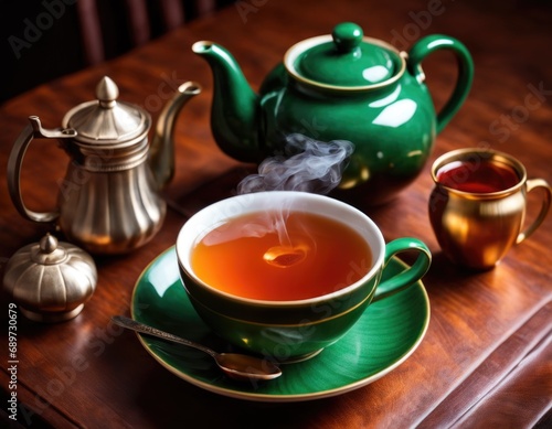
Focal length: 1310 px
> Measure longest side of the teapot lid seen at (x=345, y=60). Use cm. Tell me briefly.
It measures roughly 7.9 centimeters.
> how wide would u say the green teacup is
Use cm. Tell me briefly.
Around 9.3 centimeters across.
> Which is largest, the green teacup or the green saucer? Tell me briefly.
The green saucer, in real size.
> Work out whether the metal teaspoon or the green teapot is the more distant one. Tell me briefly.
The green teapot is farther.
